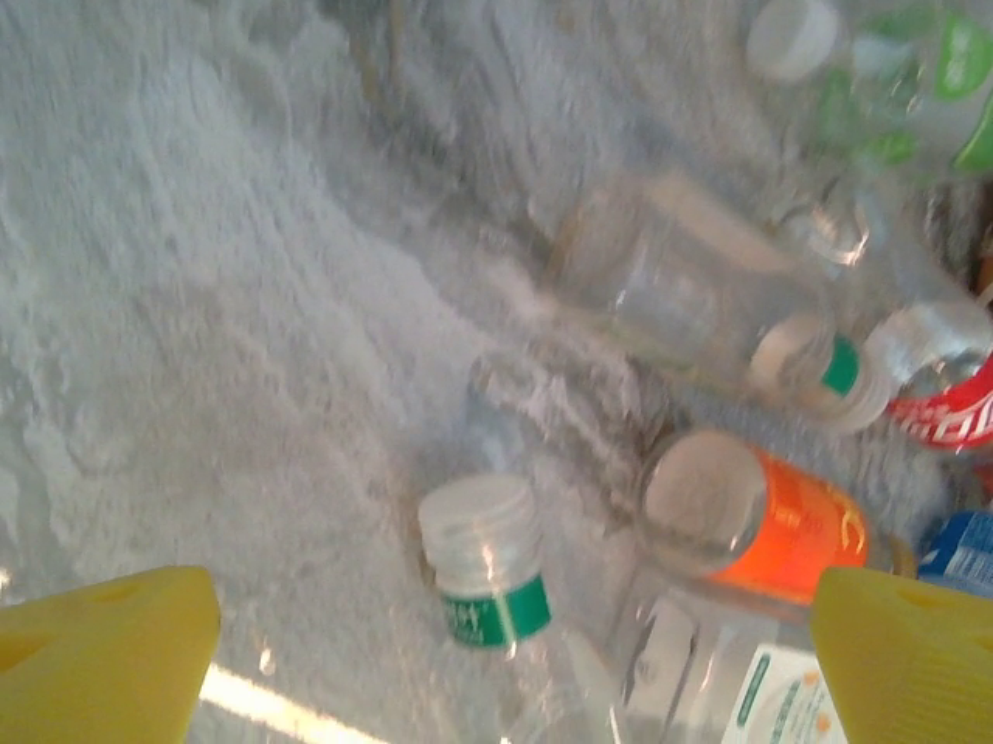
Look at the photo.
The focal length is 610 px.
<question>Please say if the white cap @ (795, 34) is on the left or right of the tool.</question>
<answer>Right</answer>
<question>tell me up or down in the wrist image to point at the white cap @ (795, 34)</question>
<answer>Up</answer>
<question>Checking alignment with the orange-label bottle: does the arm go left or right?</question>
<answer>Right</answer>
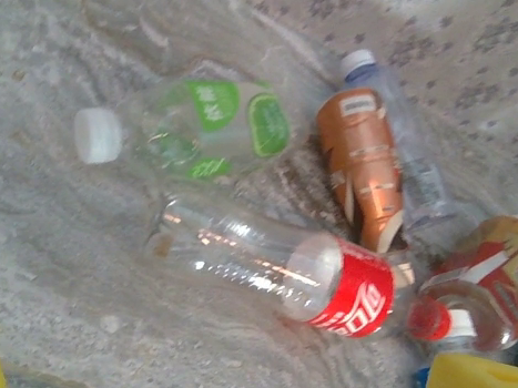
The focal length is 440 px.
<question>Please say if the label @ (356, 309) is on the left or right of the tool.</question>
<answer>Right</answer>
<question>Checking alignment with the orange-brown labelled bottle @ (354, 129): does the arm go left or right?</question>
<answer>Right</answer>
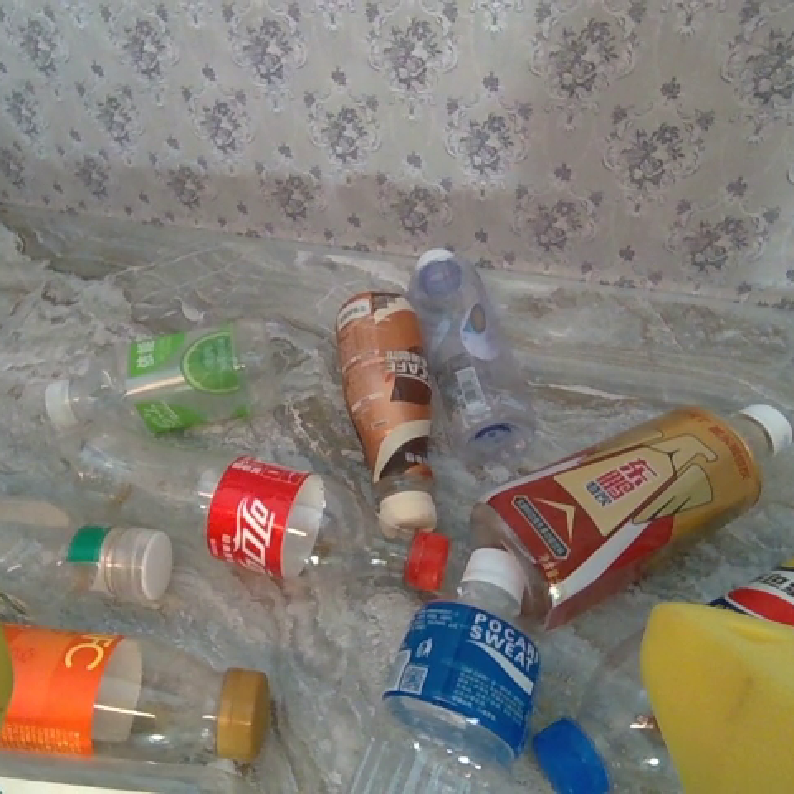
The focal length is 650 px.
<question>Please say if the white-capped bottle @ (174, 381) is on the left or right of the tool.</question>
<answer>Left</answer>
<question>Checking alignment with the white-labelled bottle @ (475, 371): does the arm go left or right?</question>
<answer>Right</answer>
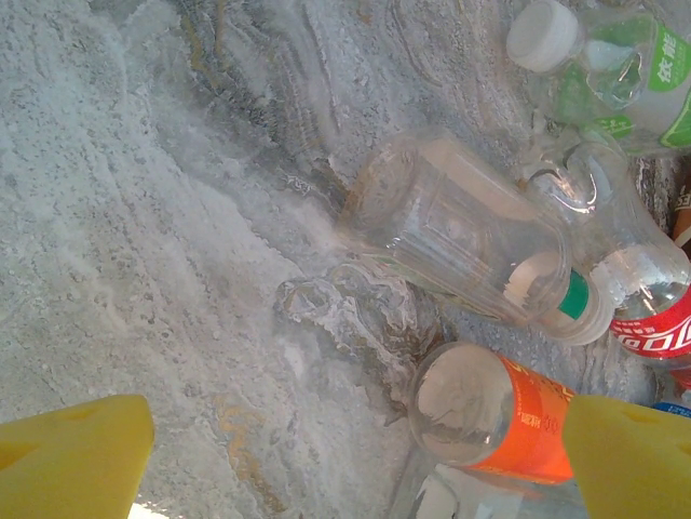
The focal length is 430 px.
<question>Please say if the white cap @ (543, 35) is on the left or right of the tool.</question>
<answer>Right</answer>
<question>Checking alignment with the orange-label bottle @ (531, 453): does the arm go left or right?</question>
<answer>Right</answer>
